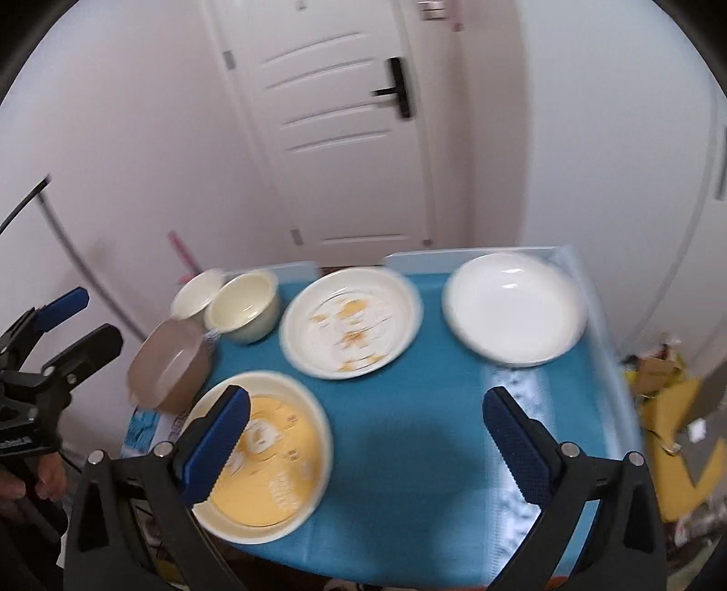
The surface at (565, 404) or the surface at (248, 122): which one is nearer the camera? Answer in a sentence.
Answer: Between the surface at (565, 404) and the surface at (248, 122), the one more in the foreground is the surface at (565, 404).
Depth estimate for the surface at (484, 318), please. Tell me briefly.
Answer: From the lens, the surface at (484, 318) is about 31.5cm away.
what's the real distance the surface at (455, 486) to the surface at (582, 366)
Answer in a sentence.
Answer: The Euclidean distance from the surface at (455, 486) to the surface at (582, 366) measures 20.2cm.
